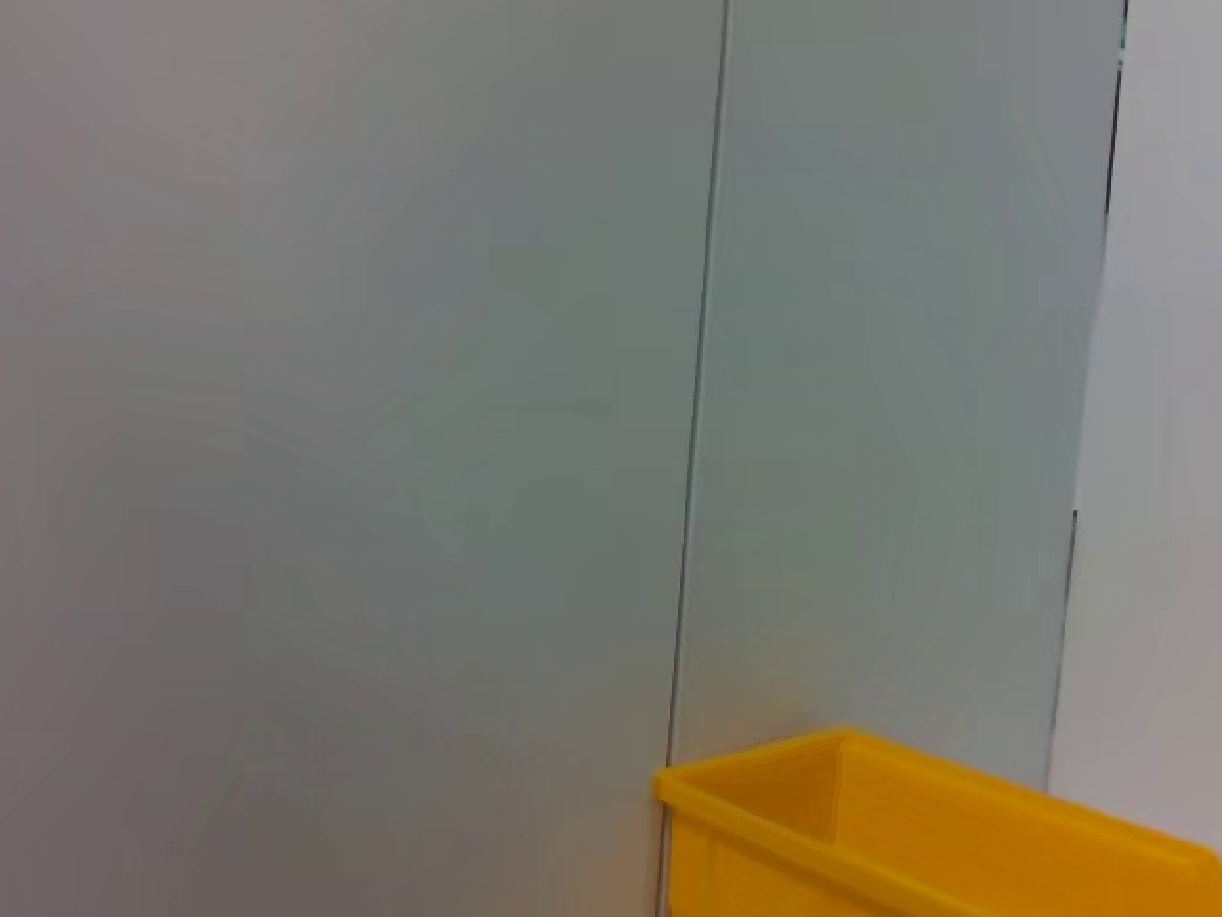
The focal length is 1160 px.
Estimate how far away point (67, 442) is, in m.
0.321
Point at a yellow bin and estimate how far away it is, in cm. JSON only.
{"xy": [919, 839], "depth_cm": 55.7}
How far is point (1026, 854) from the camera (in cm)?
51.9
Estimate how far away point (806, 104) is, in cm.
52.9
